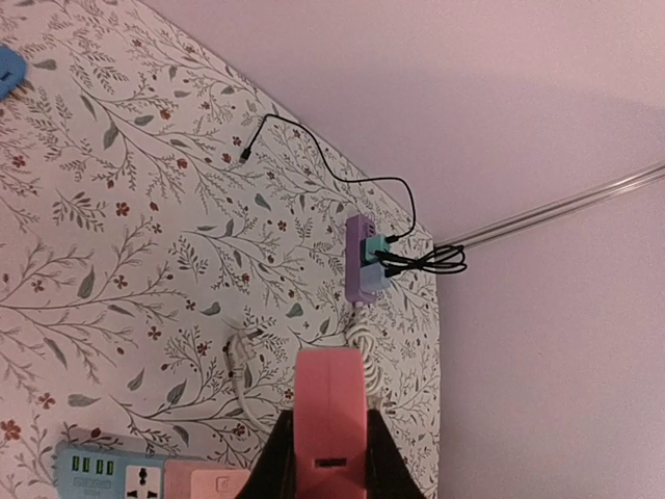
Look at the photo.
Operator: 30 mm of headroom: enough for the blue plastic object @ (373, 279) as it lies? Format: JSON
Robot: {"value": false}
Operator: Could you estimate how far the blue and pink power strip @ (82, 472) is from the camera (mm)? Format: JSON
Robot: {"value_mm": 201}
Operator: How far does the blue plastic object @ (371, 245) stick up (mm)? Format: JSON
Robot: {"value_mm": 78}
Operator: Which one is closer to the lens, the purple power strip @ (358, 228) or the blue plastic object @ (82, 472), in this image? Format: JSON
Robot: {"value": "blue plastic object"}
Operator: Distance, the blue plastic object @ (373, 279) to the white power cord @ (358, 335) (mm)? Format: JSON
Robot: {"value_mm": 92}
